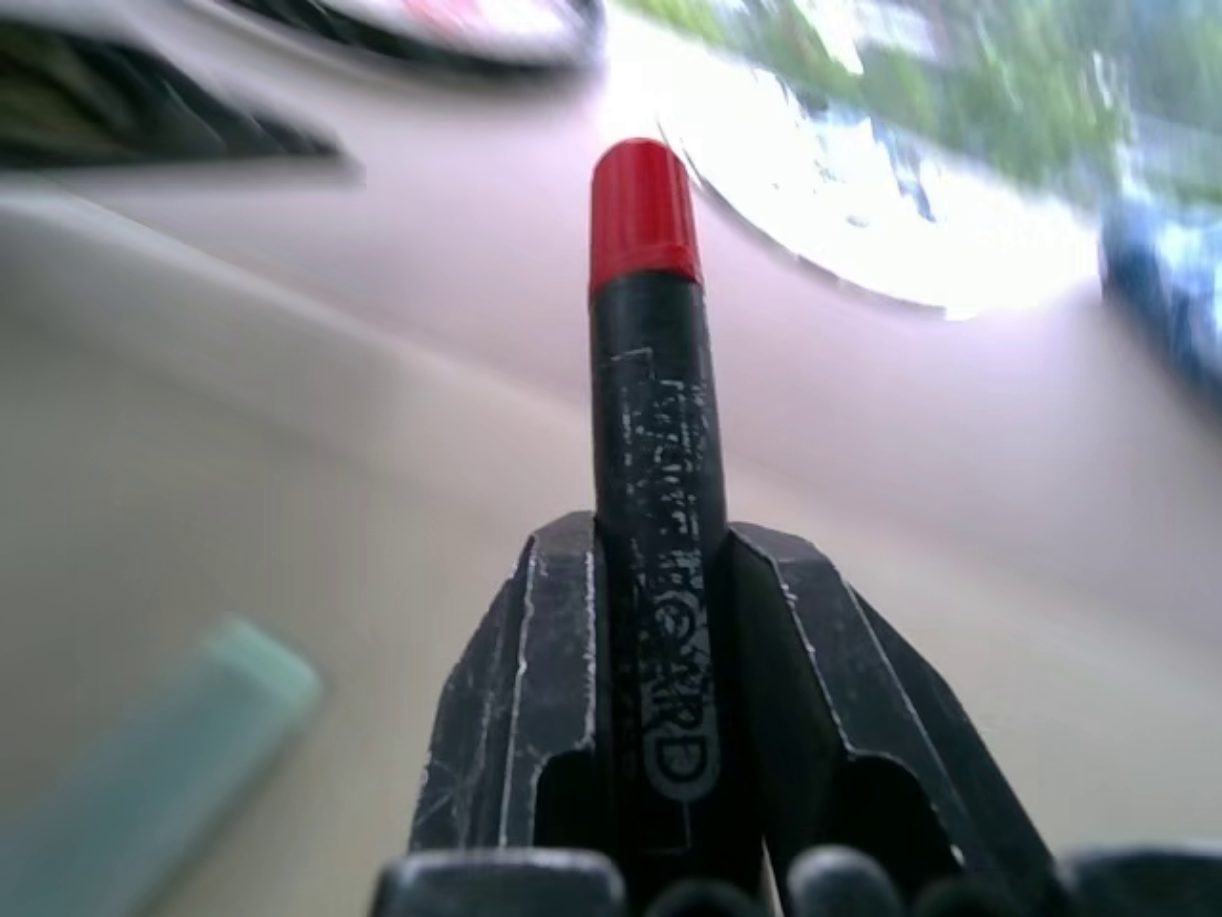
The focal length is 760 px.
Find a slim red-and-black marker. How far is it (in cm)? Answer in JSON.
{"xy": [680, 788], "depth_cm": 6.8}
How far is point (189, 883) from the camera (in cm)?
11.8
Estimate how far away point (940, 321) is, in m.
0.30
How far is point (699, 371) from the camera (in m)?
0.10
